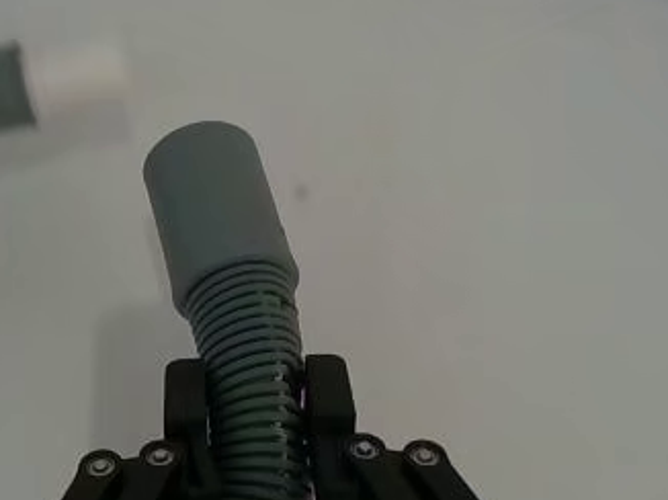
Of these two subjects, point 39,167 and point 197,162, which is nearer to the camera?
point 197,162

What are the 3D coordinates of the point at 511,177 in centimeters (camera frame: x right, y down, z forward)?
(5.3, -2.2, 25.6)

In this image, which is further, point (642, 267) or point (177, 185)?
point (642, 267)

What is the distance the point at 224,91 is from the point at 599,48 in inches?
4.99

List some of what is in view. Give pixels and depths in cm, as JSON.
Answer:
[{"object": "open grey socket cuff", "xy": [216, 201], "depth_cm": 18.2}]

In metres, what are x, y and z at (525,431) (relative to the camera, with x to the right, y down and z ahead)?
(0.048, 0.047, 0.212)

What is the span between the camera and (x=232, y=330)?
0.170 metres

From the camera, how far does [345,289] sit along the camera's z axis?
0.229 metres

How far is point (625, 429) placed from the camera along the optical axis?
0.705 feet

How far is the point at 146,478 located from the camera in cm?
14.2

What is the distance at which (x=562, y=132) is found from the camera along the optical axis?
0.267m

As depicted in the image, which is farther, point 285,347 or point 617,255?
point 617,255

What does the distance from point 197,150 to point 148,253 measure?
51 millimetres

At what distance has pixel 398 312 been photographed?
22.7cm

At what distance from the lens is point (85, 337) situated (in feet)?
0.695

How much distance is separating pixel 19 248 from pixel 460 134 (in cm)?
14.0

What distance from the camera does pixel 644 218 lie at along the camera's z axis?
0.253 meters

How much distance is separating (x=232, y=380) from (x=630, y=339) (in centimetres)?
12.0
